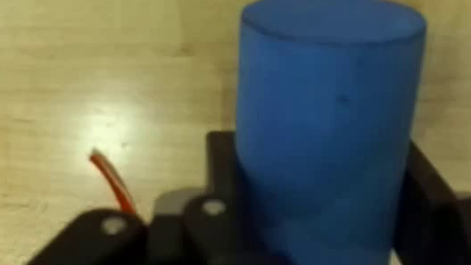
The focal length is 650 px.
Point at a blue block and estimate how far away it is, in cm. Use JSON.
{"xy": [332, 98], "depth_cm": 12.6}
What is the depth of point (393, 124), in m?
0.132
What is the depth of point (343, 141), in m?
0.129
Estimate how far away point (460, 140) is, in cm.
18.3
